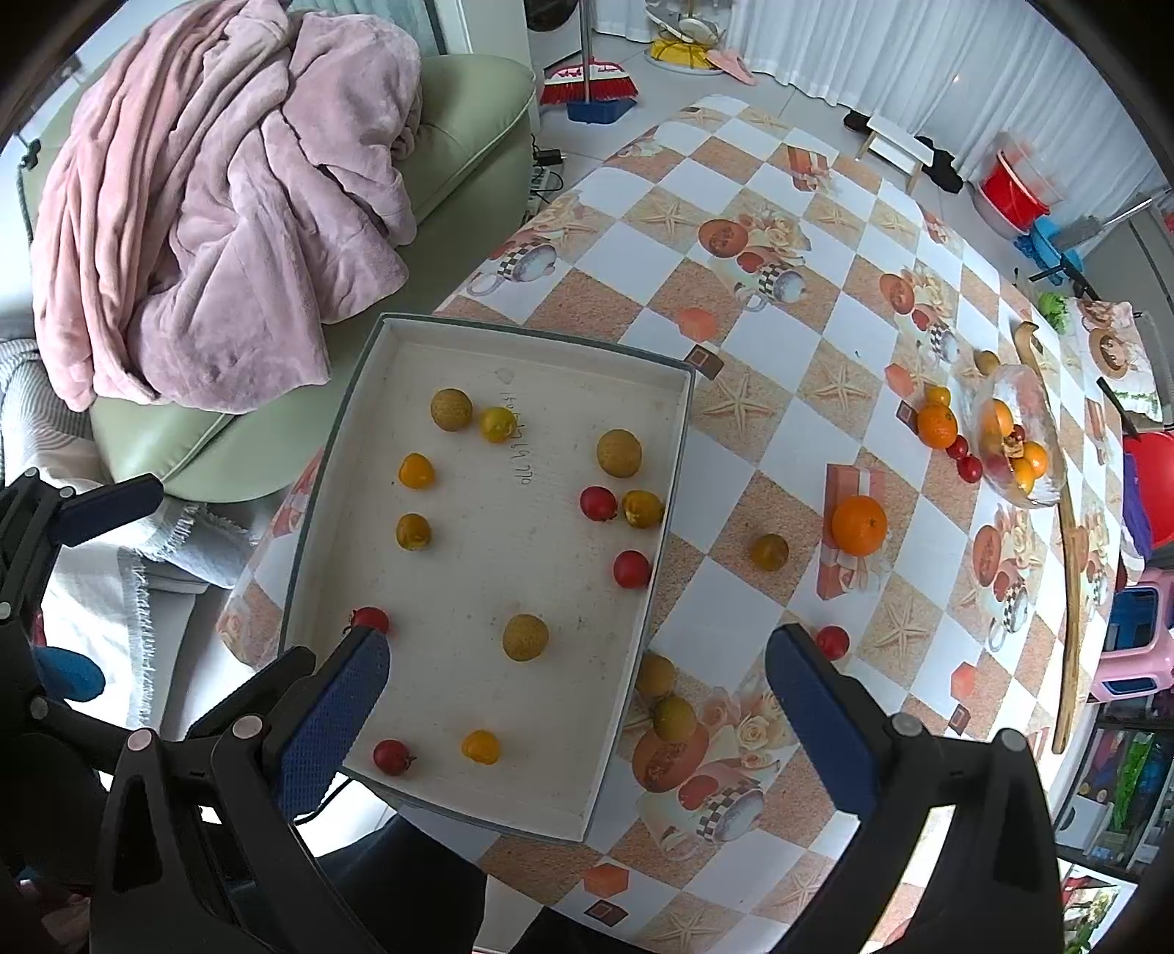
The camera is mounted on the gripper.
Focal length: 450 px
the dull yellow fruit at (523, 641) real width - 2.5 centimeters
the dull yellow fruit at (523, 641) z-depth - 23.3 centimeters
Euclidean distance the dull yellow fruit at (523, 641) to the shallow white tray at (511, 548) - 5.7 centimeters
